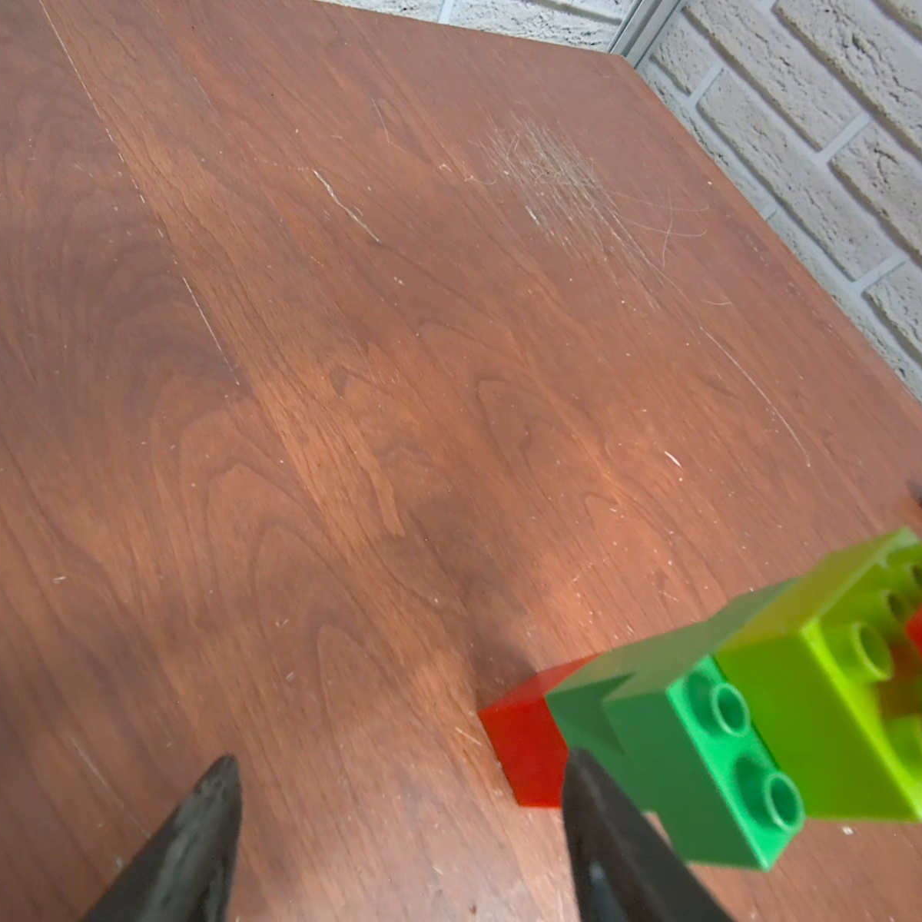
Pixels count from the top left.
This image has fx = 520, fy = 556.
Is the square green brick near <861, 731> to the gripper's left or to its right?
Right.

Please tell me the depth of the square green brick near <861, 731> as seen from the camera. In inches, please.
Approximately 3.3 inches.

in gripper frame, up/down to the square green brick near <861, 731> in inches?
Up by 0.6 inches.

